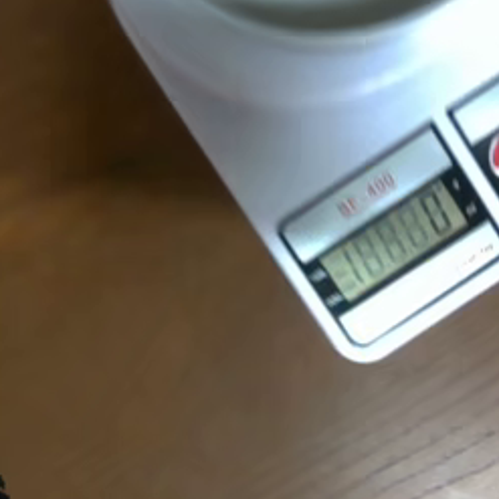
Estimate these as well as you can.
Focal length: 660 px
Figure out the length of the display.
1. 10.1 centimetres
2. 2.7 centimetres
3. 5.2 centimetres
3

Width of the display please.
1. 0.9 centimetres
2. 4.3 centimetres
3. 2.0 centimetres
3

